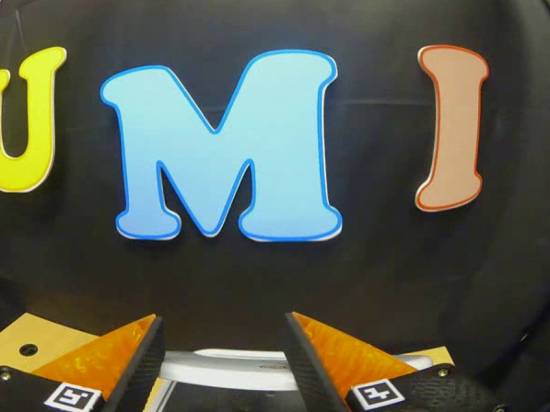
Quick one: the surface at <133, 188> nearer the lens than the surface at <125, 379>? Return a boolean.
False

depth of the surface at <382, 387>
Roughly 72 millimetres

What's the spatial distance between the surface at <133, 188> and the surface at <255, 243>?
Roughly 205 millimetres

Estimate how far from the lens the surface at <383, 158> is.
Roughly 393 millimetres

